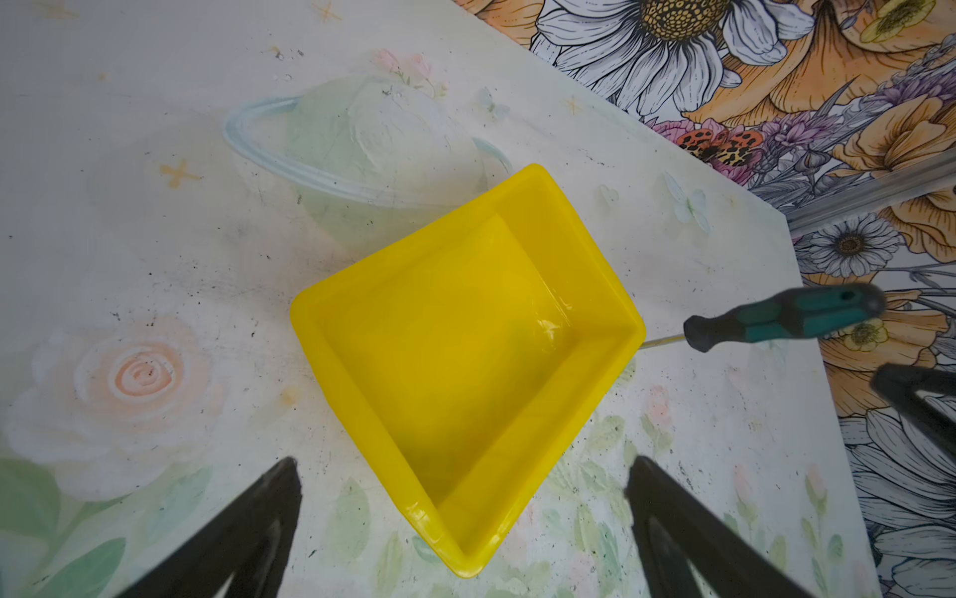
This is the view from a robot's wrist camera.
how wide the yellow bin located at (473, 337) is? 6.8 in.
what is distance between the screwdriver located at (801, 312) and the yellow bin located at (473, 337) 8.9 in.
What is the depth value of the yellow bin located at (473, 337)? 12.0 in.
